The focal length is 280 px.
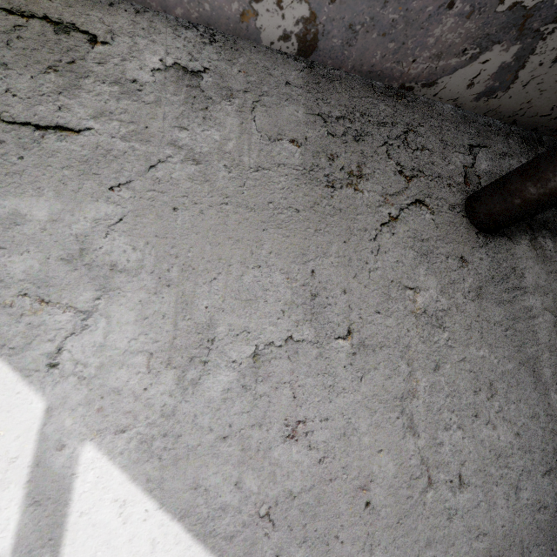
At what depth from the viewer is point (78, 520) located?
1833 millimetres

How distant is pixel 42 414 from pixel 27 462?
0.29 meters

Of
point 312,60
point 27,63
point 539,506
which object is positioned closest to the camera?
point 27,63

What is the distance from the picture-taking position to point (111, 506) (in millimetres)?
1897

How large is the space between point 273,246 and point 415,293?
1657mm

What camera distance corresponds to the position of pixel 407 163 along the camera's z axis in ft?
11.6

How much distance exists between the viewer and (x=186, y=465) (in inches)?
81.7

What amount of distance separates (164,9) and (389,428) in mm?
4930

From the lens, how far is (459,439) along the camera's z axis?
9.03 feet

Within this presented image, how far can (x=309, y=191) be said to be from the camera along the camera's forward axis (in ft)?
9.90

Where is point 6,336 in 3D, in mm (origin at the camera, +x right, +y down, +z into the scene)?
(-1929, 411, 1976)

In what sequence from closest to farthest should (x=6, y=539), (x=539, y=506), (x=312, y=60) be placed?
(x=6, y=539) < (x=539, y=506) < (x=312, y=60)

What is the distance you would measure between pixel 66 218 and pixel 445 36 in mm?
4455

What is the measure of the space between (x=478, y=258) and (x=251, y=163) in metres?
2.97

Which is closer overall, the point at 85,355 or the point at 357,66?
the point at 85,355

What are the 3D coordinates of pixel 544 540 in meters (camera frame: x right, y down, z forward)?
(2.60, 2.56, 2.73)

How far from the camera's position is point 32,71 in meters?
2.51

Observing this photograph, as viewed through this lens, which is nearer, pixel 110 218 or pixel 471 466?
pixel 110 218

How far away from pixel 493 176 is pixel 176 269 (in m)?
4.45

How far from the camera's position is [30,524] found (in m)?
1.77

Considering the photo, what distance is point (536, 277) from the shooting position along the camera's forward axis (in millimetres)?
3670

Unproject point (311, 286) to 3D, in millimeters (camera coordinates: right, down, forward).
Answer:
(320, 81, 2730)

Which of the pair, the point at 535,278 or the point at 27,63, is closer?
the point at 27,63
